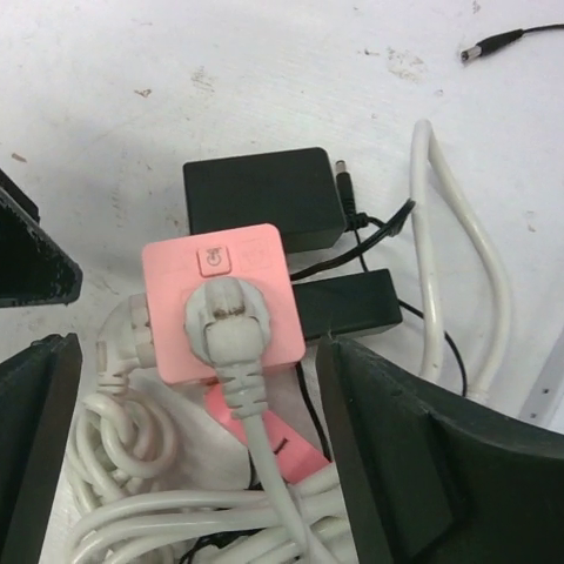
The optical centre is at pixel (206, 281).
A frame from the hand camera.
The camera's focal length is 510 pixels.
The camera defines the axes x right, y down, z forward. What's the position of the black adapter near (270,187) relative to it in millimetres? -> (30, -44, 240)
